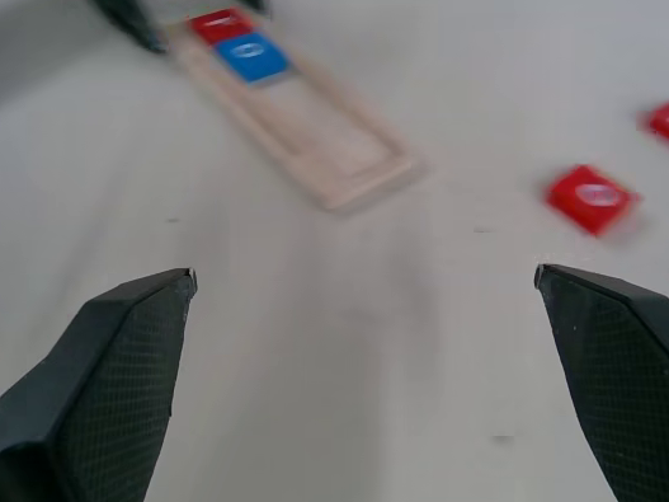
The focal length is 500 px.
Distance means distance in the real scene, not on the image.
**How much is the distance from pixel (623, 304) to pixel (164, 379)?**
7.5 cm

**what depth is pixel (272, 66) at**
29.2 cm

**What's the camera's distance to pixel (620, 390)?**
7.3 cm

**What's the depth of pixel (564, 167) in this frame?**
25.1 cm

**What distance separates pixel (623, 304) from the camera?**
7.5 cm

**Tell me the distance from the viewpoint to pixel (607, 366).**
7.7 cm

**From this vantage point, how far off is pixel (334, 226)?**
22.6 cm

